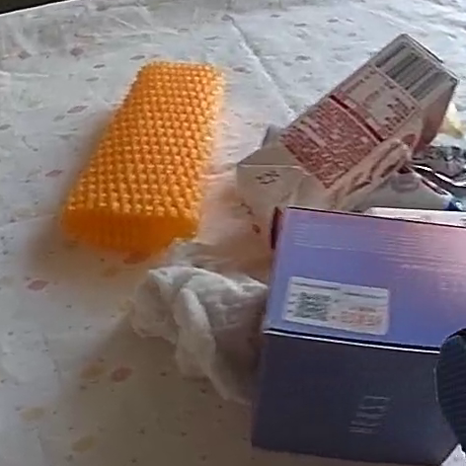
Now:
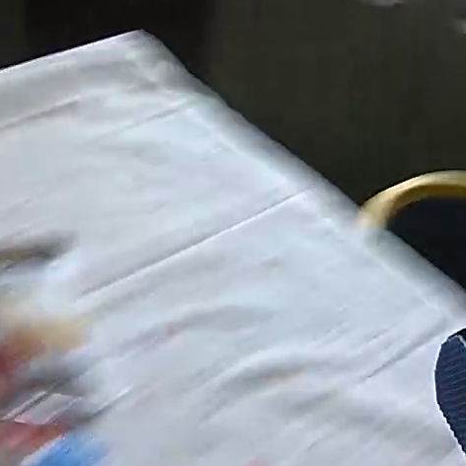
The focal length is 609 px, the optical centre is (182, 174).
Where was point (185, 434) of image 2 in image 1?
out of view
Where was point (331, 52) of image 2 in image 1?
out of view
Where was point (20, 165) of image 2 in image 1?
[376, 23]
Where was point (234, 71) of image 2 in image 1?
out of view
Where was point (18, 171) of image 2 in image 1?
[375, 27]
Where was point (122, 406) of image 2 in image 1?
out of view
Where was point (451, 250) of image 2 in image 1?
out of view
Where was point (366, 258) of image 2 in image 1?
out of view
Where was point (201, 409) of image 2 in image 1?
out of view
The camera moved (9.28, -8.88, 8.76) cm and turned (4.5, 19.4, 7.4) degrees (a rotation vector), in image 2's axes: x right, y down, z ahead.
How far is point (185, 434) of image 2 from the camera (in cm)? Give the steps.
Same point in image 1: out of view, so can't triangulate
Depth by eye ≈ 25.7 cm
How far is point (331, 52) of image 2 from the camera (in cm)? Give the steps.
Same point in image 1: out of view, so can't triangulate
Depth by eye ≈ 92.1 cm
